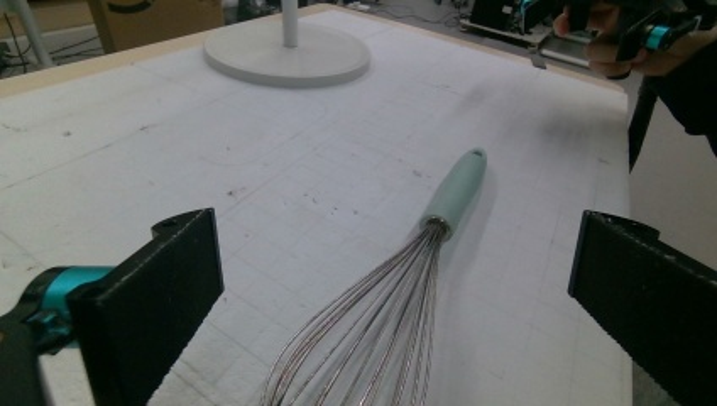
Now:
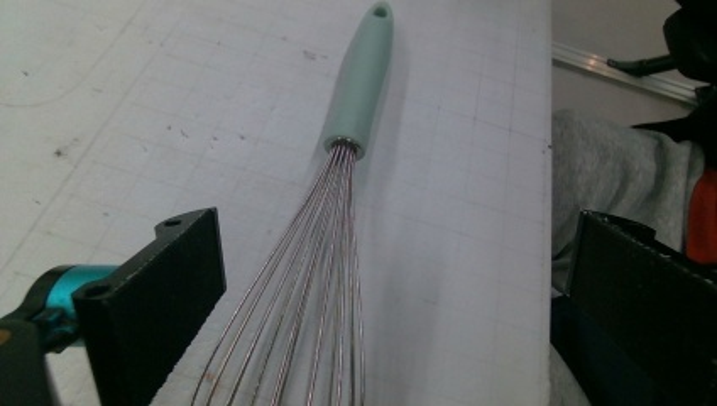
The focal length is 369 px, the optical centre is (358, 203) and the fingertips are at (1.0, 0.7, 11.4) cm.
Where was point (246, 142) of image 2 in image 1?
[357, 216]
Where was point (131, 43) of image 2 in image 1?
[296, 144]
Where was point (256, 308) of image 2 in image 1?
[335, 331]
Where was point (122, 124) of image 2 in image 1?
[275, 186]
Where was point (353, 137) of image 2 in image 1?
[445, 219]
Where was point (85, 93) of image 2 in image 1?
[258, 165]
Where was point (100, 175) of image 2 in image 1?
[251, 211]
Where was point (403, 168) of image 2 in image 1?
[482, 262]
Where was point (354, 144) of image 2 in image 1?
[445, 225]
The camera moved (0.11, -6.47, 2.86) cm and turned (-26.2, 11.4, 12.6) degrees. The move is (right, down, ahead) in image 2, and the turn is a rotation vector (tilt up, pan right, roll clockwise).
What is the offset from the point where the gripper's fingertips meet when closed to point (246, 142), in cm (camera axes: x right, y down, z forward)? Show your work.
In image 1: (357, 216)
Lens distortion: small
Corrected for the turn = (357, 216) rotated by (26.2, -11.4, -12.6) degrees = (261, 45)
Shift in y = 45 - 142 = -97 px
Pixels from centre = 45 - 203 = -158 px
Depth = (focal length * move down - pixels from centre * move ahead) / shift = (369 * (-6.47) - (-158) * 2.86) / (-97) = (-2387.43 - (-451.88)) / (-97) = -1935.55 / (-97) = 20.0 cm
Right of the camera = (x - centre x) * depth / focal length = (246 - 358) * 20.0 / 369 = -6.1 cm
Down from the camera = (y - centre y) * depth / focal length = (142 - 203) * 20.0 / 369 = -3.3 cm
Offset = (right, down, depth) - fingertips = (-6.1, -3.3, 20.0) - (1.0, 0.7, 11.4) = (-7.1, -4.0, 8.6) cm
Would closing now pinch that exact spot? no
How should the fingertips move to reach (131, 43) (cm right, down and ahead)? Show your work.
In image 1: (296, 144)
Lens distortion: small
Corrected for the turn = (296, 144) rotated by (26.2, -11.4, -12.6) degrees = (157, -38)
Shift in y = -38 - 43 = -81 px
Pixels from centre = -38 - 203 = -241 px
Depth = (focal length * move down - pixels from centre * move ahead) / shift = (369 * (-6.47) - (-241) * 2.86) / (-81) = (-2387.43 - (-689.26)) / (-81) = -1698.17 / (-81) = 21.0 cm
Right of the camera ~ -13.1 cm
Down from the camera ~ -9.2 cm
Offset = (right, down, depth) - fingertips = (-13.1, -9.2, 21.0) - (1.0, 0.7, 11.4) = (-14.1, -9.9, 9.6) cm
Would closing now pinch that exact spot? no
